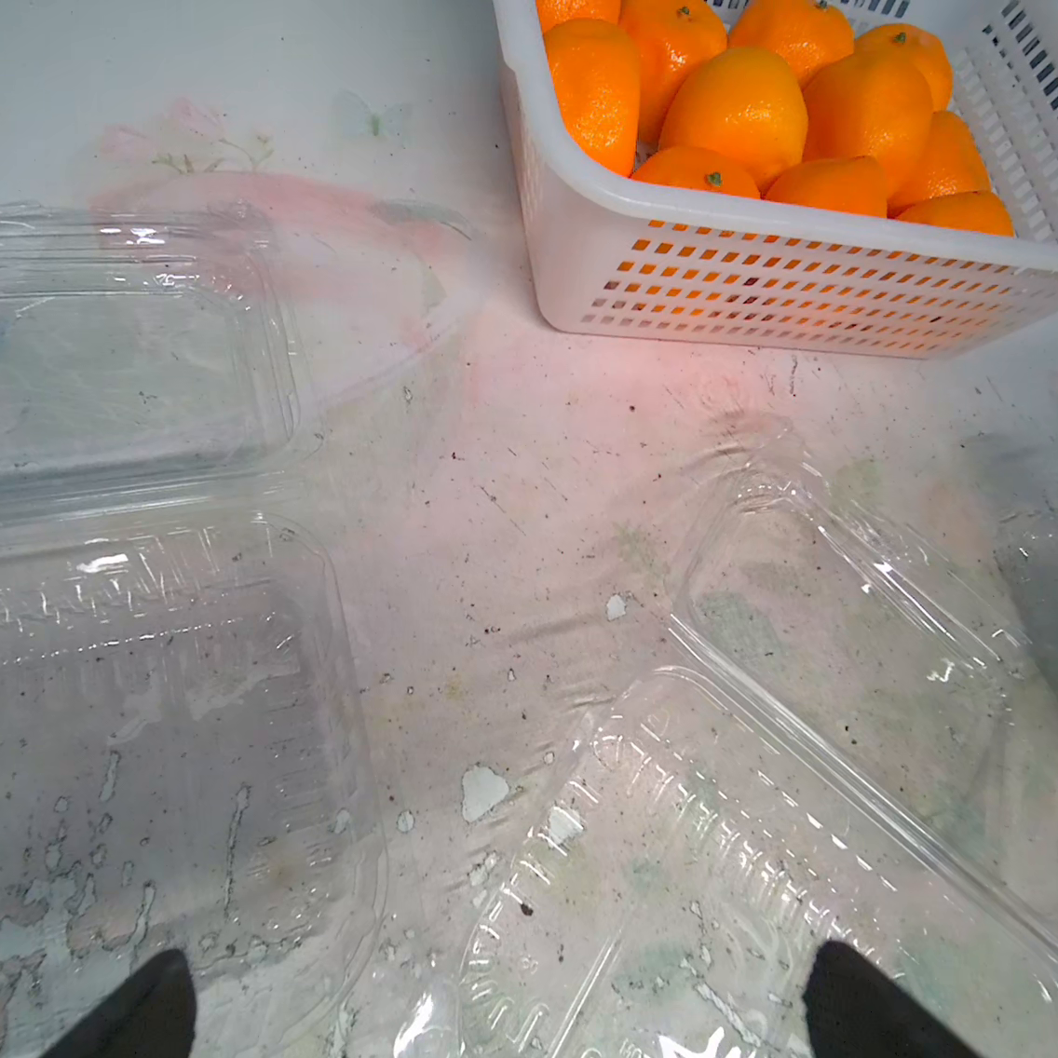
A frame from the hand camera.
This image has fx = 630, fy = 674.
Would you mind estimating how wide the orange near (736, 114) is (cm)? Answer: It's about 6 centimetres across.
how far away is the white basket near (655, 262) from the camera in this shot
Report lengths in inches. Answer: Around 10 inches.
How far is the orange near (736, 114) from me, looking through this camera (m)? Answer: It's roughly 0.30 metres from the lens.
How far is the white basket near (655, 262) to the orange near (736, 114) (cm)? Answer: Straight line: 10 centimetres.
